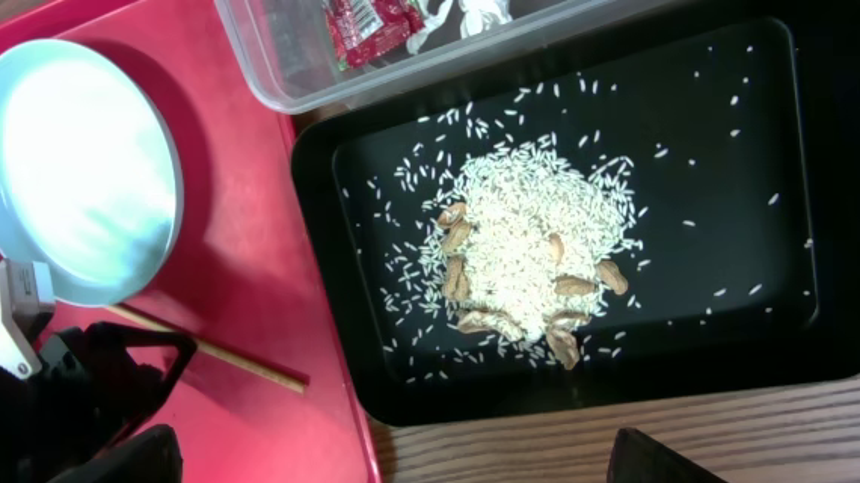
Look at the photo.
From the current fingertip position, the plate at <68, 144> is reached by moving 239mm to the left, 9mm up and 286mm forward.
With the gripper as reference, the black tray at <801, 153> sits to the right.
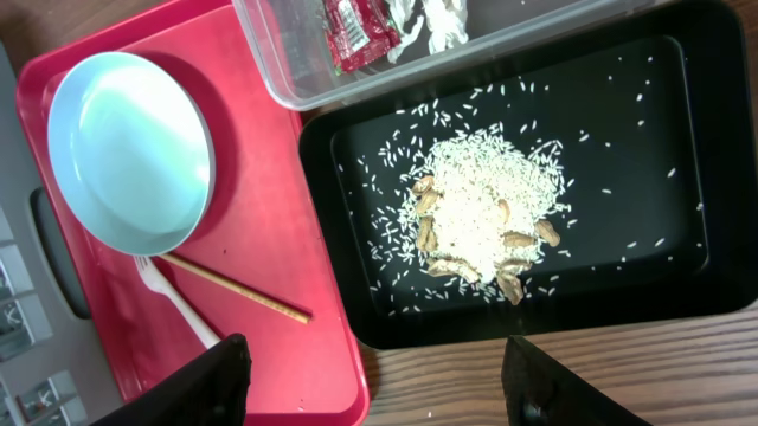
With the gripper as reference, the red tray at <256, 241> sits to the left.
